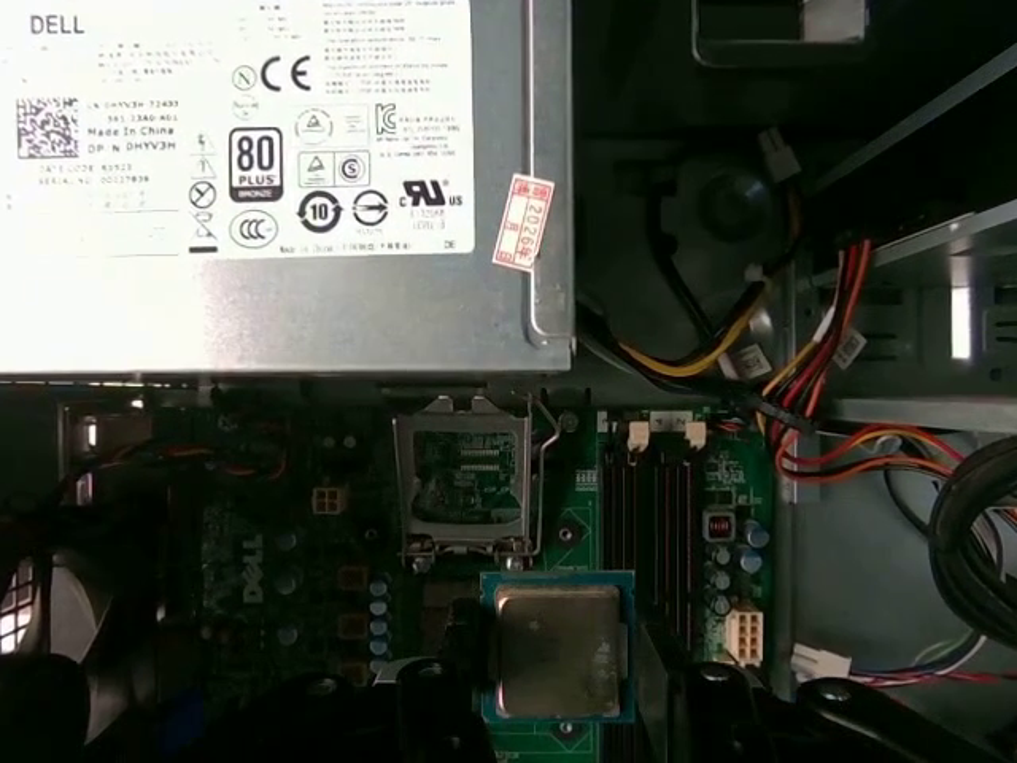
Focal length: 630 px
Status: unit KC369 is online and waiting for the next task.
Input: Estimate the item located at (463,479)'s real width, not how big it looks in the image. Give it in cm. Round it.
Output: 5 cm.
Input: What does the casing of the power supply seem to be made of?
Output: It seems to be made of bare metal.
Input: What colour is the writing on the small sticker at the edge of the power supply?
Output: Red
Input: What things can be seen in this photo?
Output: There is a power supply, a motherboard, a processor held by a gripper, memory slots and bundles of cables.
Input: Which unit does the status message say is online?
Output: The unit that is online is KC369.
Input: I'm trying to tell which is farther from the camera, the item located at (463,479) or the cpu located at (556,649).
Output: The item located at (463,479).
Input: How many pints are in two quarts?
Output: Four pints
